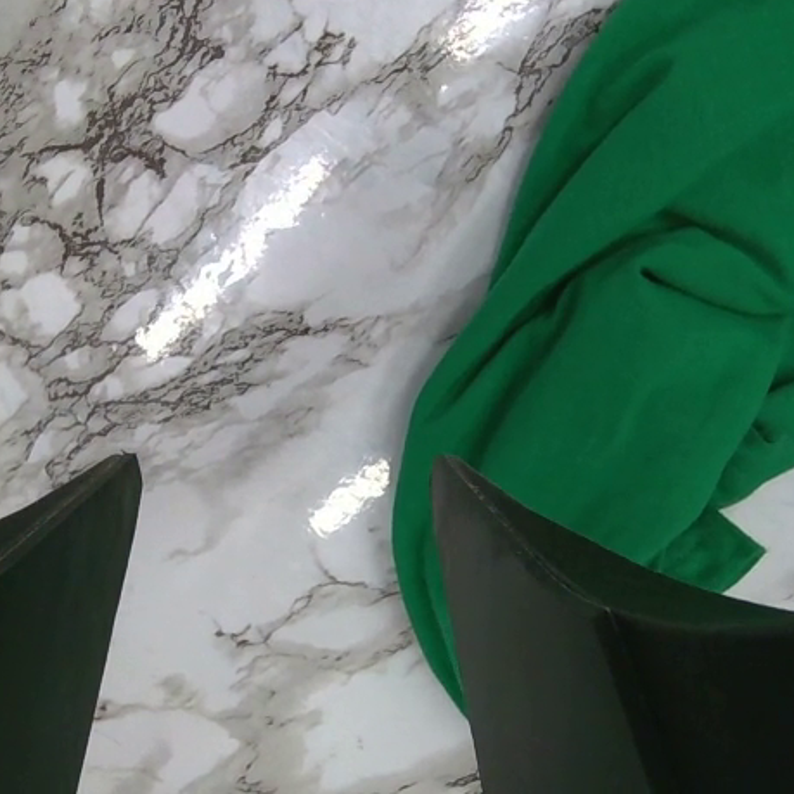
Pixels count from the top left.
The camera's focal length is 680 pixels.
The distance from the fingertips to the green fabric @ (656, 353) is 10.9 cm.
